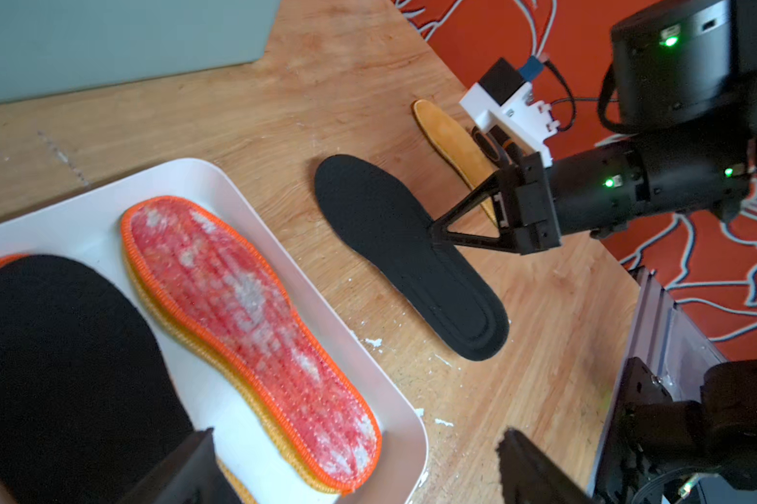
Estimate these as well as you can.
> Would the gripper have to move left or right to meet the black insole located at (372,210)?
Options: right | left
right
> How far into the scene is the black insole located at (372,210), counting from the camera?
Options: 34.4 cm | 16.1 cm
34.4 cm
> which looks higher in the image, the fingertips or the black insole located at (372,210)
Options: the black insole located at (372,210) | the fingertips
the black insole located at (372,210)
